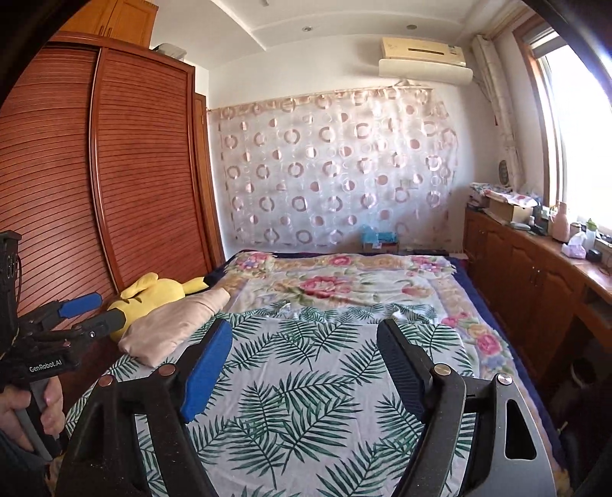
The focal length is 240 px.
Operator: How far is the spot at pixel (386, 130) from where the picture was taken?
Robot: 69.3 in
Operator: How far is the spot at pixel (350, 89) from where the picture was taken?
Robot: 65.9 in
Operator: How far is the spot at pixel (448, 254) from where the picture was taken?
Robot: 69.8 in
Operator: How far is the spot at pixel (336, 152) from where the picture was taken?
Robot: 76.2 in
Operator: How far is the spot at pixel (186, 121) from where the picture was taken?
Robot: 43.0 in
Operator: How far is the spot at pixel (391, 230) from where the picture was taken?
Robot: 82.2 in
